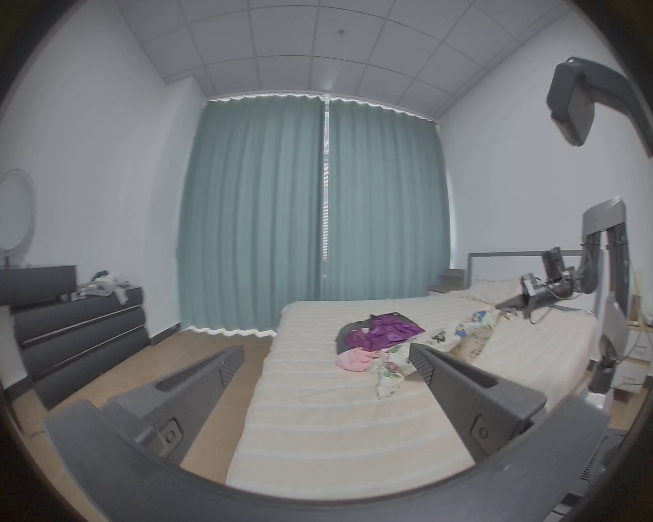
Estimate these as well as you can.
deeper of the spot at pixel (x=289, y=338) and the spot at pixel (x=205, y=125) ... The spot at pixel (x=205, y=125).
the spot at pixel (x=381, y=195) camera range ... 1.9 m.
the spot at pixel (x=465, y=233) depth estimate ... 1.8 m.
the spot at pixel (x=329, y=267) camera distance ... 1.8 m.
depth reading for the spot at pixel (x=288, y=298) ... 1.7 m.
